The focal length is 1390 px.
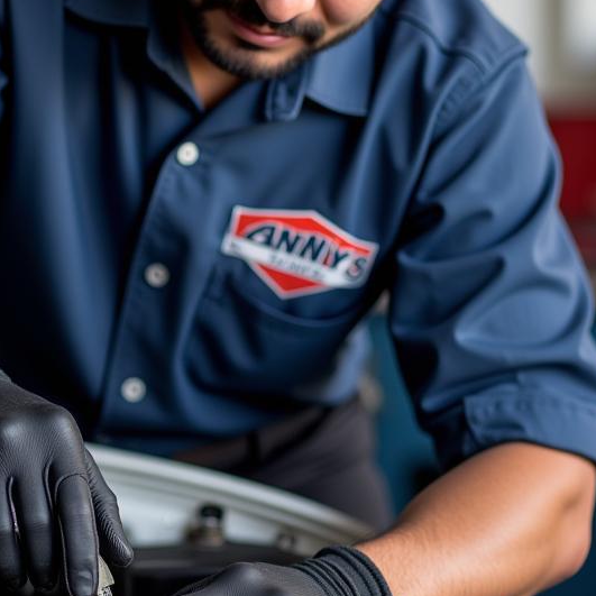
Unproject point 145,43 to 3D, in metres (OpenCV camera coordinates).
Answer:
(-0.15, -0.26, 1.39)

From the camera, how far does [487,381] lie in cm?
130

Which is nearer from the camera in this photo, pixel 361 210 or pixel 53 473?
pixel 53 473

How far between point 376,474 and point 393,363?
4.66ft

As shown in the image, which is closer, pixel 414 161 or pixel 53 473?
pixel 53 473

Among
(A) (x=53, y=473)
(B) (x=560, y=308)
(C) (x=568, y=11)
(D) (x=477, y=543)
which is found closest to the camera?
(A) (x=53, y=473)

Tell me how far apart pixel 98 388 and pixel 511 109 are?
1.64 feet

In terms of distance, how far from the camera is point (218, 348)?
143cm

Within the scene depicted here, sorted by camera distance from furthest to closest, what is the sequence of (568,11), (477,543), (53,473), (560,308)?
(568,11) > (560,308) > (477,543) > (53,473)

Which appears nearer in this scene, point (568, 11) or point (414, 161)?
point (414, 161)

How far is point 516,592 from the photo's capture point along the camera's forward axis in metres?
1.16

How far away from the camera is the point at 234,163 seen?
4.49 feet

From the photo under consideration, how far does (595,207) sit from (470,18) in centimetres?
295

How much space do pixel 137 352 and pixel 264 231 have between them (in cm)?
18

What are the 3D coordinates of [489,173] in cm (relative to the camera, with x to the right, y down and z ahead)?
(18, -12, 135)

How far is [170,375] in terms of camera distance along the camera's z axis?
142cm

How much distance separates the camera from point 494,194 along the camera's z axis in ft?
4.41

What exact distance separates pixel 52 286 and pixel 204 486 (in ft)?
0.95

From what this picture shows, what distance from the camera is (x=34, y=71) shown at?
1.35 metres

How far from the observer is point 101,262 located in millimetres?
1415

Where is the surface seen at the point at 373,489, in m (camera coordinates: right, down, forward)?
(0.09, 0.22, 1.64)

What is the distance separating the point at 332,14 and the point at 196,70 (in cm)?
23

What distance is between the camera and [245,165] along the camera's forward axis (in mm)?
1377
